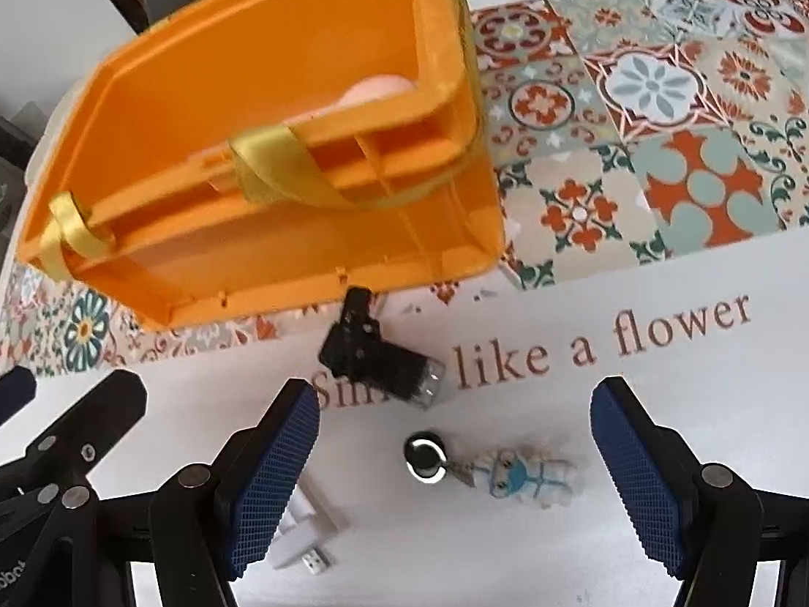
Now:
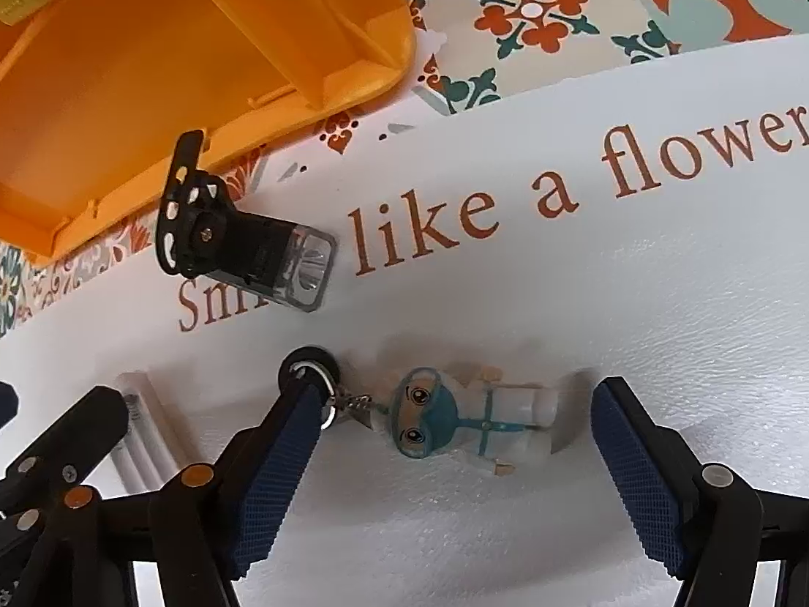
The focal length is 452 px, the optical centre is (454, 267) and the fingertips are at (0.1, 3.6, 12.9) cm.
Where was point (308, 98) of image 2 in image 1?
[432, 268]
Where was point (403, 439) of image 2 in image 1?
[495, 487]
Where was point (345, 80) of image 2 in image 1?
[456, 258]
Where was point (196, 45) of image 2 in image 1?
[355, 222]
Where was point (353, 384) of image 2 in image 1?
[455, 455]
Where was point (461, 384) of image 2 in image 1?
[526, 458]
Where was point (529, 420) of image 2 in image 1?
[561, 480]
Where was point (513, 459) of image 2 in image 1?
[552, 501]
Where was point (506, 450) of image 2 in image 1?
[548, 496]
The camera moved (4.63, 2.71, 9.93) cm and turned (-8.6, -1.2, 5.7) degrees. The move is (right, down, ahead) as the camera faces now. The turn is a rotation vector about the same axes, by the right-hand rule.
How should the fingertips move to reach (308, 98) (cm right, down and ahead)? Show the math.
In image 1: (432, 268)
Lens distortion: too large to triangulate
Depth ≈ 15.4 cm
Right of the camera ≈ -5.5 cm
Down from the camera ≈ -6.3 cm
From the fingertips = (right, down, depth) - fingertips = (-5.5, -6.3, 15.4) - (0.1, 3.6, 12.9) = (-5.6, -9.9, 2.5) cm
Between the fingers? no
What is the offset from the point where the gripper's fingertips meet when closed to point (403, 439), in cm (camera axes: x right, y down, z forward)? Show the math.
In image 1: (495, 487)
Lens distortion: too large to triangulate
Depth ≈ 11.3 cm
Right of the camera ≈ -1.4 cm
Down from the camera ≈ 4.6 cm
From the fingertips = (right, down, depth) - fingertips = (-1.4, 4.6, 11.3) - (0.1, 3.6, 12.9) = (-1.5, 1.0, -1.6) cm
Between the fingers? yes
